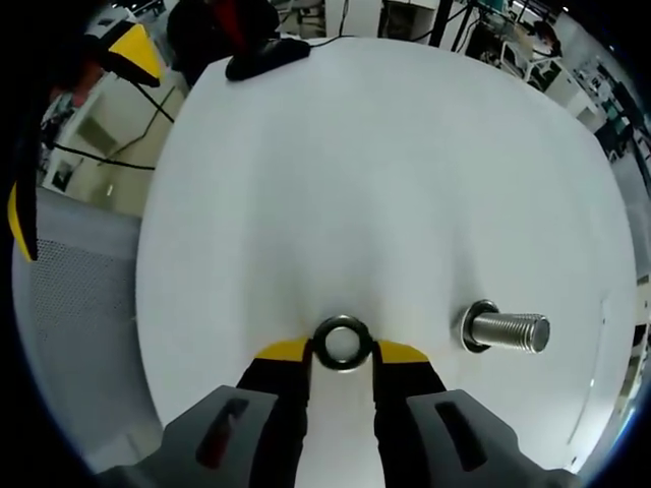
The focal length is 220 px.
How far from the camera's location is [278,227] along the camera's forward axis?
139 millimetres

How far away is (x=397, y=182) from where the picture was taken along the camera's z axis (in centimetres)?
14.5

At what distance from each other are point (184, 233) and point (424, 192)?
185 mm

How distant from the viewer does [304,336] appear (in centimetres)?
12.3

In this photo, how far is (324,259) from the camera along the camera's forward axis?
13.4 cm

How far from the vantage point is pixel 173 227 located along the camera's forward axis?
14.2 cm

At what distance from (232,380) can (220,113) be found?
243mm

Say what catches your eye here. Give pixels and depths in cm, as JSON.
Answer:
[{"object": "washer", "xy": [341, 343], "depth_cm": 12.2}, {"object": "upright bolt", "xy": [506, 332], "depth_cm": 7.6}]

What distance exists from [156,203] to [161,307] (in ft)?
0.31

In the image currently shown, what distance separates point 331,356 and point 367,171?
0.13 meters

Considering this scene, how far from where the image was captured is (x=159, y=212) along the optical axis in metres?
0.15

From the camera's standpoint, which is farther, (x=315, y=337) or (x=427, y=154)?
(x=427, y=154)

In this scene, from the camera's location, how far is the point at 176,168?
0.513 feet

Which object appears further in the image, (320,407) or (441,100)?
(441,100)

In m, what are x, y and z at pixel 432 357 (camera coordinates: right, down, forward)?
(0.065, 0.071, 0.118)

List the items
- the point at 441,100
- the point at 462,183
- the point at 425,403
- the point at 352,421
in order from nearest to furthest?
1. the point at 425,403
2. the point at 352,421
3. the point at 462,183
4. the point at 441,100

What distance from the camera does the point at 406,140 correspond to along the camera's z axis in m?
0.15

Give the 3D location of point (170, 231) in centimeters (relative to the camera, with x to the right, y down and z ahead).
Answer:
(-13.4, -1.5, 14.1)
